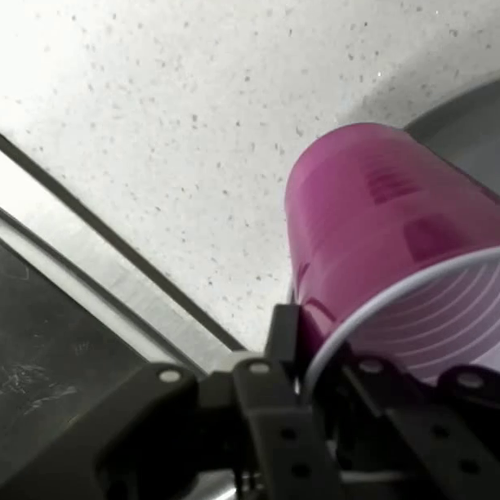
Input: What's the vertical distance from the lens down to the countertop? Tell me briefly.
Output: It's 11.7 inches up.
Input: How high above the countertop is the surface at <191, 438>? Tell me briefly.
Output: Its height is 8.0 inches.
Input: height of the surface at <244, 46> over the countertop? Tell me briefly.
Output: Its height is 0.0 inches.
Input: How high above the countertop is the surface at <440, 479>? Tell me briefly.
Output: Its height is 9.2 inches.
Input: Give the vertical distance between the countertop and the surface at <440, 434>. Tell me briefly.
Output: Its height is 8.7 inches.
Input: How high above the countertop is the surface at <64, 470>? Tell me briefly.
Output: Its height is 9.0 inches.
